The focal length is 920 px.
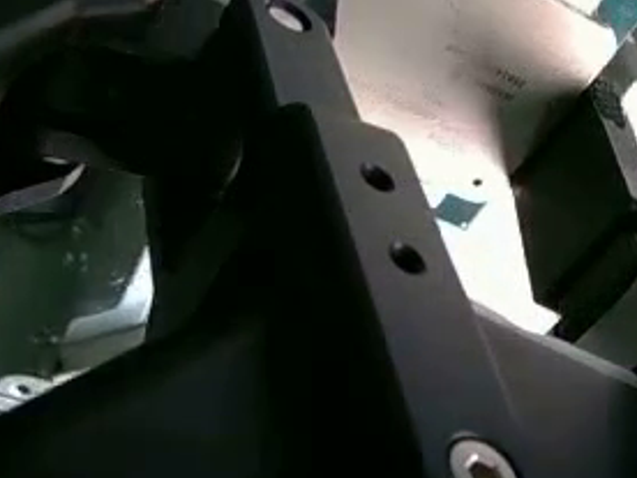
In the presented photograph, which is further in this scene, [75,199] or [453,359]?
[75,199]

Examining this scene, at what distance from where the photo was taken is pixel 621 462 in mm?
87

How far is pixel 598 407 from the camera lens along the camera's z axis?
3.62 inches

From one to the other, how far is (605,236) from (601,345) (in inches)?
0.85

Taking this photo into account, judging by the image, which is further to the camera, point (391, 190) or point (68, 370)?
point (68, 370)

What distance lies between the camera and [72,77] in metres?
0.105

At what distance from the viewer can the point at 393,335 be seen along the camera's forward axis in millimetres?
73

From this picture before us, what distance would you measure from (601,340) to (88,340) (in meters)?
0.216

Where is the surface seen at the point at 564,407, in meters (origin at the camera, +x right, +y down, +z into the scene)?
(0.024, 0.017, 0.089)

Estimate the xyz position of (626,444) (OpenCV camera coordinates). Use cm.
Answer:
(3.1, 2.0, 8.9)

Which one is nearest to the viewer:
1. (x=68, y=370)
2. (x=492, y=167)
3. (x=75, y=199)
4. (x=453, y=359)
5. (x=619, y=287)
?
(x=453, y=359)

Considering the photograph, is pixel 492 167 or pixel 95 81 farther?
pixel 492 167

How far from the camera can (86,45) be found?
103mm

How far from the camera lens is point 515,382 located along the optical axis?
8.9 cm

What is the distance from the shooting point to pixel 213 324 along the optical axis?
0.081 meters

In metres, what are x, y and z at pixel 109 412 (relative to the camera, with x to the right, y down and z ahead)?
(-0.015, 0.013, 0.068)

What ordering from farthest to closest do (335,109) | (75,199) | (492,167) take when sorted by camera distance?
(75,199) → (492,167) → (335,109)

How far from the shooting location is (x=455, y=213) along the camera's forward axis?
163mm

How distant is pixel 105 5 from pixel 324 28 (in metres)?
0.027

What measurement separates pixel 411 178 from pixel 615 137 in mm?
61

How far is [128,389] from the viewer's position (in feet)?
0.232

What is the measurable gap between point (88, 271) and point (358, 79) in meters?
0.201
